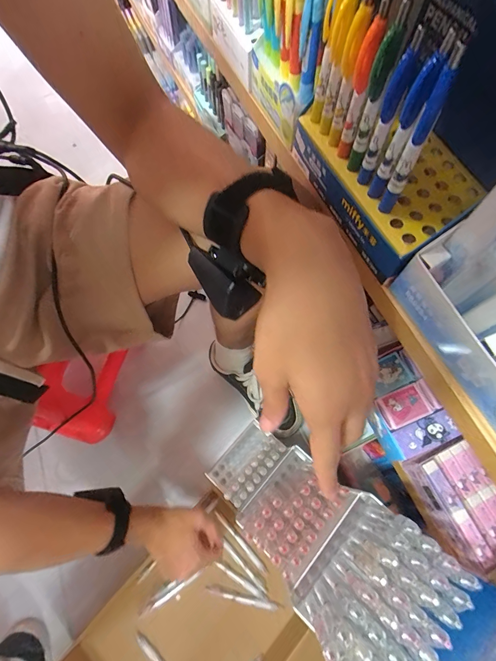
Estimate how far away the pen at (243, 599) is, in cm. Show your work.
Edges: (207, 588), (278, 608)
True size across the line of sight ≈ 13.6 cm
Size in the image = √((278 − 207)² + (608 − 588)²) = 74 px
Focal length ≈ 320 px
Distance from the camera = focal length × true size / size in the image = 320 × 13.6 / 74 = 58.8 cm
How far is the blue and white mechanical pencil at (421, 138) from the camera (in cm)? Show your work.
Edges: (464, 44), (382, 212)
True size across the line of sight ≈ 12.0 cm
Size in the image = √((464 − 382)² + (212 − 44)²) = 187 px
Distance from the camera = focal length × true size / size in the image = 320 × 12.0 / 187 = 20.5 cm
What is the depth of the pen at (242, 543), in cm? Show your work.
Edges: (213, 511), (266, 571)
True size across the line of sight ≈ 15.6 cm
Size in the image = √((266 − 213)² + (571 − 511)²) = 80 px
Distance from the camera = focal length × true size / size in the image = 320 × 15.6 / 80 = 62.4 cm
